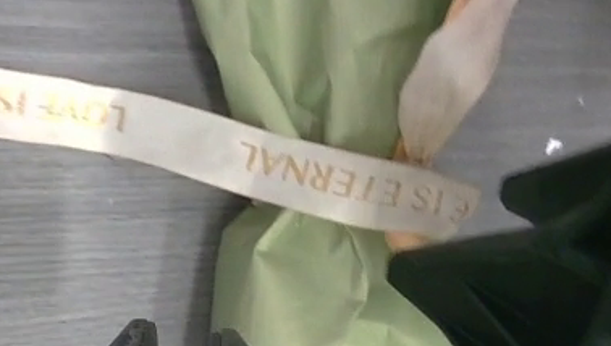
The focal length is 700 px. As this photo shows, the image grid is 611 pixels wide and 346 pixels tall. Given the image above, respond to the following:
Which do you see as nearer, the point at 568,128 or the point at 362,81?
the point at 362,81

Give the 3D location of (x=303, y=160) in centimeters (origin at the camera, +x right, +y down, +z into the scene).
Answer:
(-0.2, -0.4, 25.8)

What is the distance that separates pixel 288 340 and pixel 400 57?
110 mm

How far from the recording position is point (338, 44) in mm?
259

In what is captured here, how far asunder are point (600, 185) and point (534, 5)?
0.424ft

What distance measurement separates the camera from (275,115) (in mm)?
260

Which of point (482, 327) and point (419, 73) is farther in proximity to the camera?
point (419, 73)

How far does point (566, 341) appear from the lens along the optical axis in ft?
0.660

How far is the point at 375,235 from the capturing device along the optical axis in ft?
0.879

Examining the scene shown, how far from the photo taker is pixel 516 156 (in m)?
0.363

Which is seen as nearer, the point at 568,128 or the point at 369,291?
the point at 369,291

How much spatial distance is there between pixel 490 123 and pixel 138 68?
17.3 cm

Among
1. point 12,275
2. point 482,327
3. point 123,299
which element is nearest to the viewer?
point 482,327

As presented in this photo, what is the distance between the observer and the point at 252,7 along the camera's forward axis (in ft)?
0.860

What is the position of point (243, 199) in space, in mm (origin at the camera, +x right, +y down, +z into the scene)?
(-27, 11, 295)

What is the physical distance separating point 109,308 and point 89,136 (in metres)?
0.069

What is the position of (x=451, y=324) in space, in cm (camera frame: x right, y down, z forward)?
(4.7, 5.0, 23.6)

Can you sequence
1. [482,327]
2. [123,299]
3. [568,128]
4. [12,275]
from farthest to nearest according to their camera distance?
1. [568,128]
2. [123,299]
3. [12,275]
4. [482,327]

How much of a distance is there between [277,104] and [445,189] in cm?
6.9

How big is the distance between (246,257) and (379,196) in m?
0.053

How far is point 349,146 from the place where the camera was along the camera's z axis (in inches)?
10.38

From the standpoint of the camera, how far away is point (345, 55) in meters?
0.259

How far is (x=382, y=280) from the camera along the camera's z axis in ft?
0.917
